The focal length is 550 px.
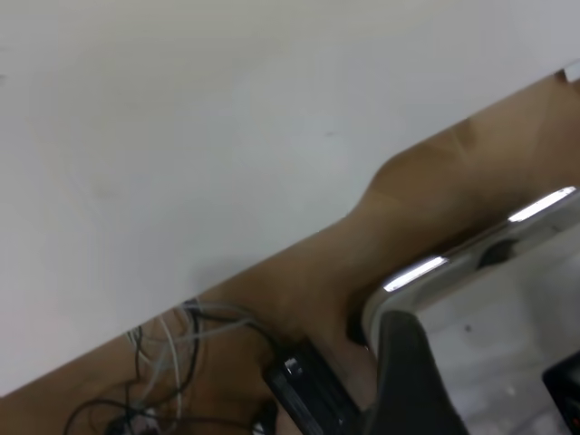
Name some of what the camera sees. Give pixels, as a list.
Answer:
- black box (308, 394)

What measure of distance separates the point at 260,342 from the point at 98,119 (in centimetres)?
21.7

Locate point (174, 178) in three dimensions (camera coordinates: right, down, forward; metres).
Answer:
(-0.095, -0.036, 0.435)

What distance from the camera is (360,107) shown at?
43.8 centimetres

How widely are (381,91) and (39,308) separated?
1.034 feet

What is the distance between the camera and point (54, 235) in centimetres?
43.2

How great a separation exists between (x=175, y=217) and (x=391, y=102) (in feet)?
0.633

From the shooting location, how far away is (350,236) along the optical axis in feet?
1.492

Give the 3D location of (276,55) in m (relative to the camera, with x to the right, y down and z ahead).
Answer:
(-0.015, -0.132, 0.434)

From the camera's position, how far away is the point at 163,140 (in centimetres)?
43.3

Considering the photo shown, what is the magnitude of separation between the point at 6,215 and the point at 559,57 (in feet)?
1.465

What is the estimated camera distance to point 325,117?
1.434ft

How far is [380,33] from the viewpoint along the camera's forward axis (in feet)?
1.432

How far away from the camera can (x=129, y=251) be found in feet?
1.427

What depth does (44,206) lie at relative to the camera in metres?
0.432
